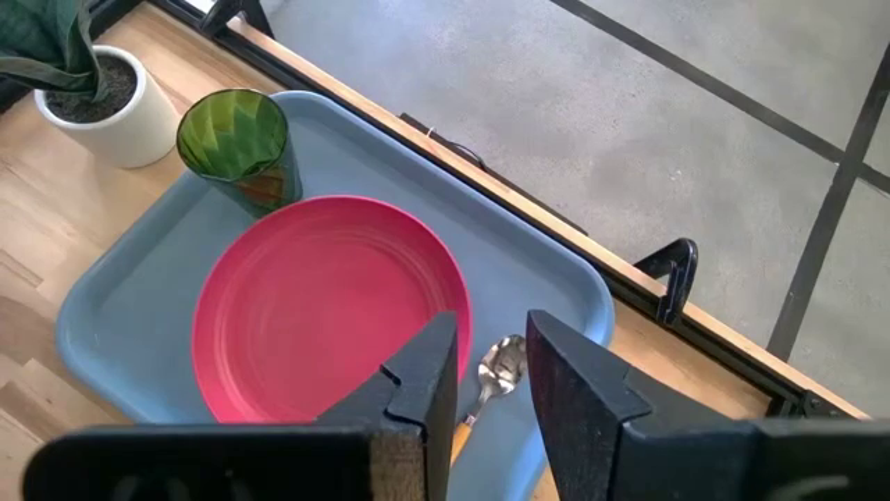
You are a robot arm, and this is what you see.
If the goal is to get the handle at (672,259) nearer the photo's vertical midline, should I tap its right or left side? right
To reach the handle from the image centre, should the gripper move towards or away from the image's right edge? towards
